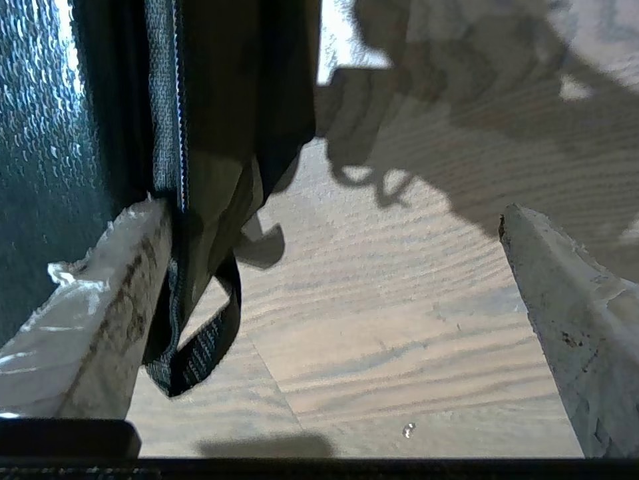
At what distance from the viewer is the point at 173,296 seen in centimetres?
12.7

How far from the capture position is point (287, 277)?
31.1 centimetres

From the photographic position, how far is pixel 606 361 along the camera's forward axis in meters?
0.079

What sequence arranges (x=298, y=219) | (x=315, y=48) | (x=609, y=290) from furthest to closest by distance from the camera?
(x=298, y=219), (x=315, y=48), (x=609, y=290)

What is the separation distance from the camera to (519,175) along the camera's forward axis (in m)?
0.254

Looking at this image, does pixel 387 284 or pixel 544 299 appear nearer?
pixel 544 299

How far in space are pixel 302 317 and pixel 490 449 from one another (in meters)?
0.232

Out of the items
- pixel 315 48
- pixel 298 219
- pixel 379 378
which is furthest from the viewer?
pixel 379 378

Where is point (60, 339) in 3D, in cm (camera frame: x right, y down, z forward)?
(-4.4, 1.7, 7.1)

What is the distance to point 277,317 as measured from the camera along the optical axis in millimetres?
334

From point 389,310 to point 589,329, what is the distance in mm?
238

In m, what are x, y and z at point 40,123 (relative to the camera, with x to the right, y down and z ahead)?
(-0.067, -0.028, 0.099)

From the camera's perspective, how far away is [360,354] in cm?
34.9

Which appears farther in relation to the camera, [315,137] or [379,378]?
[379,378]

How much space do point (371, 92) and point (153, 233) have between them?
0.170m

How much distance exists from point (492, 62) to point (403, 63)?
0.149ft

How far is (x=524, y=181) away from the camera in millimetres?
256

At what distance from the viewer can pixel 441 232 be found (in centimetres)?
27.9

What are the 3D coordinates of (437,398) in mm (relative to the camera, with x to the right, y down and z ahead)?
(102, 136, 370)

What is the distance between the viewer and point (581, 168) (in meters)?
0.249

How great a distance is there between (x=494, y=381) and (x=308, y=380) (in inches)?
6.10

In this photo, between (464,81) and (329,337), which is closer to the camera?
(464,81)

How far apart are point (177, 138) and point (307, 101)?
147 mm
